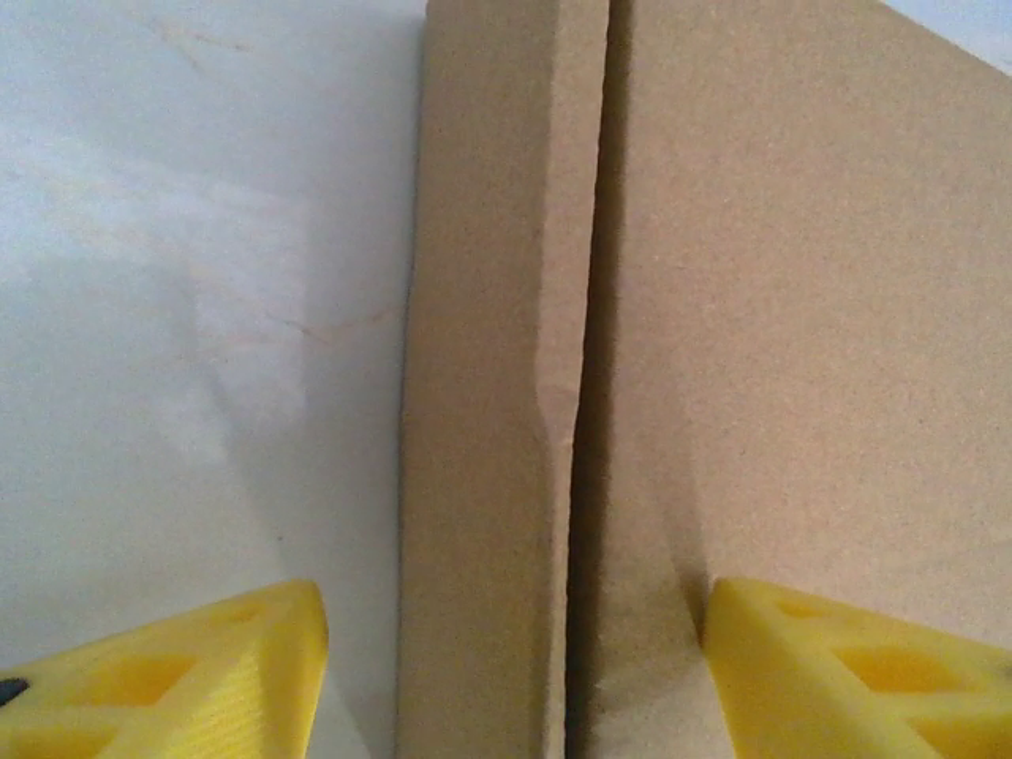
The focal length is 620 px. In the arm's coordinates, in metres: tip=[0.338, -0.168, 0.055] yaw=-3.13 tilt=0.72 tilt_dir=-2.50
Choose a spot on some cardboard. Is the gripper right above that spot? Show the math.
Cardboard: pixel (514, 70)
Where the gripper would land: (517, 610)
Gap right in the image ≈ -0.003 m
Gap up in the image ≈ 0.076 m
Image right, in the arm's axes = (cos(yaw), sin(yaw)) = (cos(-3.13), sin(-3.13)) = (-1.000, -0.012)
Image up, in the arm's axes = (-sin(yaw), cos(yaw)) = (0.012, -1.000)
Move = gap right × image right + gap up × image up = -0.003 × (-1.000, -0.012) + 0.076 × (0.012, -1.000) = (0.004, -0.076) m
New position = tip + move = (0.338, -0.168) + (0.004, -0.076) = (0.342, -0.244) m
Distance to move = √(0.004² + (-0.076)²) = 0.076 m
Lined up (within 0.02 m)? 0.076 ≥ 0.02, so no
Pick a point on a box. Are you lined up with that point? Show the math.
Box: pixel (781, 378)
Where the gripper would land: (517, 610)
Gap right in the image ≈ 0.042 m
Gap up in the image ≈ 0.034 m
Image right, in the arm's axes = (cos(yaw), sin(yaw)) = (cos(-3.13), sin(-3.13)) = (-1.000, -0.012)
Image up, in the arm's axes = (-sin(yaw), cos(yaw)) = (0.012, -1.000)
Move = gap right × image right + gap up × image up = 0.042 × (-1.000, -0.012) + 0.034 × (0.012, -1.000) = (-0.042, -0.035) m
New position = tip + move = (0.338, -0.168) + (-0.042, -0.035) = (0.296, -0.203) m
Distance to move = √((-0.042)² + (-0.035)²) = 0.055 m
Lined up (within 0.02 m)? 0.055 ≥ 0.02, so no
